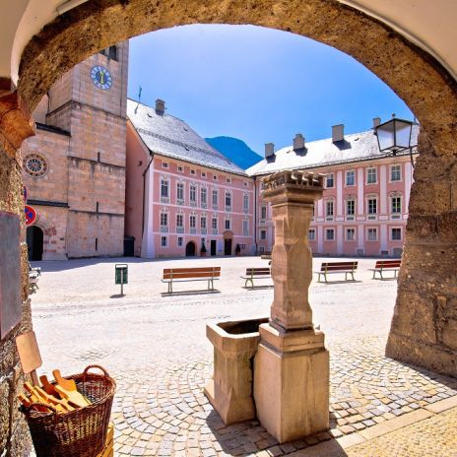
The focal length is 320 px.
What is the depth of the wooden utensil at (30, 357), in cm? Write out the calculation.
Opposite edges: (24, 331), (37, 385)
True span ≈ 37.9 cm
Span in the image = √((37 − 24)² + (385 − 331)²) = 56 px
Distance = focal length × true span ÷ span in the image = 320 × 37.9 ÷ 56 = 216.6 cm
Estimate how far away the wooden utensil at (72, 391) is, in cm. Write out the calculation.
Opposite edges: (54, 370), (82, 407)
True span ≈ 31.7 cm
Span in the image = √((82 − 54)² + (407 − 370)²) = 46 px
Distance = focal length × true span ÷ span in the image = 320 × 31.7 ÷ 46 = 220.5 cm
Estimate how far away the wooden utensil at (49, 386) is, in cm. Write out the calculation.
Opposite edges: (39, 377), (56, 394)
True span ≈ 15.7 cm
Span in the image = √((56 − 39)² + (394 − 377)²) = 24 px
Distance = focal length × true span ÷ span in the image = 320 × 15.7 ÷ 24 = 209.3 cm
